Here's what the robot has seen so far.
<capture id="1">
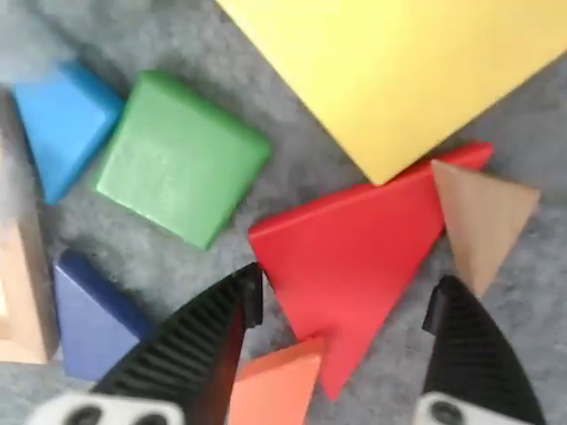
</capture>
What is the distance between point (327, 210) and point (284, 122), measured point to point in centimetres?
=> 2.8
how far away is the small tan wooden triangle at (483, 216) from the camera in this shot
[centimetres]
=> 10.2
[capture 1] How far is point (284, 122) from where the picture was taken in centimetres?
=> 10.7
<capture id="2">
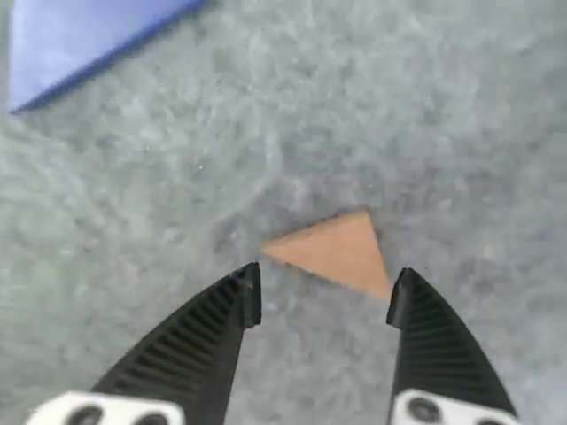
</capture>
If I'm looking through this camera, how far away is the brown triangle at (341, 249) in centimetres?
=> 12.7
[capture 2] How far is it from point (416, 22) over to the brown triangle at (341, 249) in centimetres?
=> 6.8
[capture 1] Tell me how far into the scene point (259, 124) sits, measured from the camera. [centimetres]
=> 10.8
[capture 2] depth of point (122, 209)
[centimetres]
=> 12.8
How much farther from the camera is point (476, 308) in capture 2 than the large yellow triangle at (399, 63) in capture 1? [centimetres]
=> 5.1
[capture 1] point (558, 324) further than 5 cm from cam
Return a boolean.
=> true
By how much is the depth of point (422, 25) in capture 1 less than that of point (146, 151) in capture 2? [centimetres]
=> 2.6
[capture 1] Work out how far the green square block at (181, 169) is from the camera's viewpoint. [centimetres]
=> 10.6
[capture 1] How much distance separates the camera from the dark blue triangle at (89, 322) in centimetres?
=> 12.9
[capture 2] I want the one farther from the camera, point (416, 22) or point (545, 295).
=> point (545, 295)
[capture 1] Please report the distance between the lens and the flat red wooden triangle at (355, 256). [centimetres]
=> 12.1
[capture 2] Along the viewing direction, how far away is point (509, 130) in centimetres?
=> 12.3
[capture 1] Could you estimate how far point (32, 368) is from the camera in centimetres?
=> 14.8
